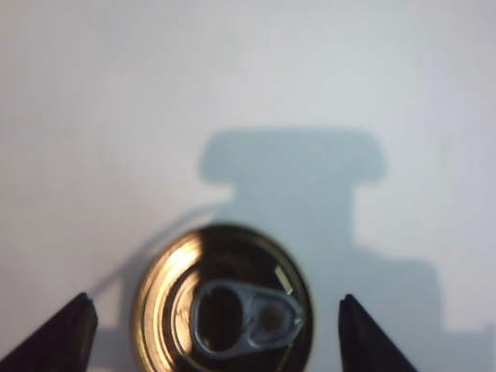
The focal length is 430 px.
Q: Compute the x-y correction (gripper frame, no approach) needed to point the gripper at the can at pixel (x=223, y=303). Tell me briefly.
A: Shift 0.5 centimetres left and 4.7 centimetres down.
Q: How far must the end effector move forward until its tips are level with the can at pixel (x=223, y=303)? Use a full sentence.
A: The remaining forward travel before the fingers are even with the can at pixel (x=223, y=303) is 3.9 centimetres.
